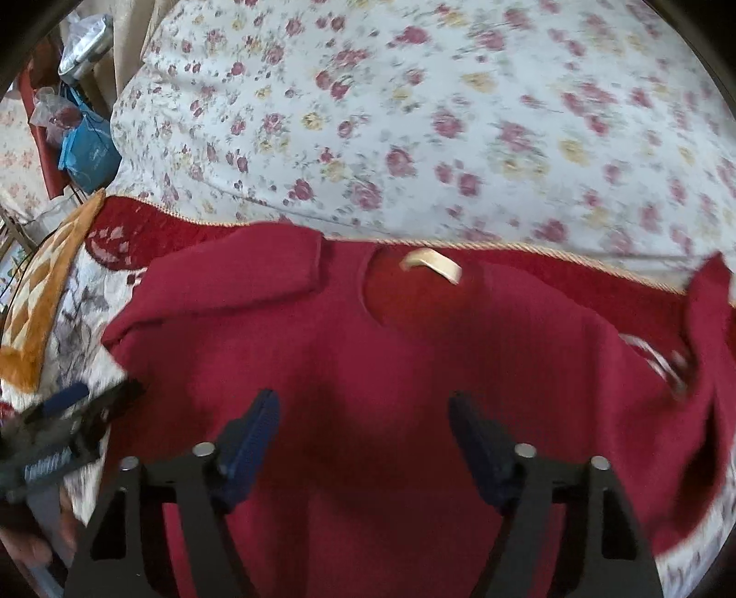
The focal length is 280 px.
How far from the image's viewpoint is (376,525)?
0.335 ft

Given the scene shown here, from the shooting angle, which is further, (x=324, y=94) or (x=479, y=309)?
(x=324, y=94)

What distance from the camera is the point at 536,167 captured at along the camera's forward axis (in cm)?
18.7

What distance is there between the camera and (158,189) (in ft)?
1.20

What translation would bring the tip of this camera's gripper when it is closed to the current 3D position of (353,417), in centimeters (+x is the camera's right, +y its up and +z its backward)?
(-0.7, -1.6, -1.2)

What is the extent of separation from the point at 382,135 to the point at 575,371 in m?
0.25

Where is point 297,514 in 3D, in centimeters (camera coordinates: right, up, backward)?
(-3.1, -9.3, -10.7)

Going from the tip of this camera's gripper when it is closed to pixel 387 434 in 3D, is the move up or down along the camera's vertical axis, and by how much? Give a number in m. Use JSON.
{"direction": "down", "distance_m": 0.022}

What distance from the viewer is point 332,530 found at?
0.334ft

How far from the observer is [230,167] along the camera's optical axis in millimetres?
299

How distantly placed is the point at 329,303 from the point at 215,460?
0.15 meters

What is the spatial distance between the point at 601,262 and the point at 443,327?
190mm

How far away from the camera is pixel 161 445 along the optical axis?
0.430 feet

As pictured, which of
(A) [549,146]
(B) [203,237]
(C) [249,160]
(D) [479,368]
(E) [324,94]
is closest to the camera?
(D) [479,368]

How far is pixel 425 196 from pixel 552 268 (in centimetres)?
13.6

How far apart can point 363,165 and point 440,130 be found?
0.08 metres

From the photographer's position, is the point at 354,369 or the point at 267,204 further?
the point at 267,204

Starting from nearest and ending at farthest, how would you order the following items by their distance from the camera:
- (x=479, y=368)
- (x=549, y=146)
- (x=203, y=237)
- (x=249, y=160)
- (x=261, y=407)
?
(x=261, y=407), (x=479, y=368), (x=549, y=146), (x=249, y=160), (x=203, y=237)

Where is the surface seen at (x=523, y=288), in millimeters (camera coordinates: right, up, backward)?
(118, 21, -184)

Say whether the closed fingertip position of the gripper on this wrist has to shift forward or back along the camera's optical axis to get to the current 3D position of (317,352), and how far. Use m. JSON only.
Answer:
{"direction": "forward", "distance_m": 0.043}

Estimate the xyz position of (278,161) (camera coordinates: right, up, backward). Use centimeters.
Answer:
(-9.5, 17.6, -27.5)

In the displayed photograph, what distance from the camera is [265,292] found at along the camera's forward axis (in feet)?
0.69

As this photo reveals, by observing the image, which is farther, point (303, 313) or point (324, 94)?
point (324, 94)

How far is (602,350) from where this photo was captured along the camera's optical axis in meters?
0.13

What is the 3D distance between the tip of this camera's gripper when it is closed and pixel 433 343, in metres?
0.06

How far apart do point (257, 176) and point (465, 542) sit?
37.9 cm

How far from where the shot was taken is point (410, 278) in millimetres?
217
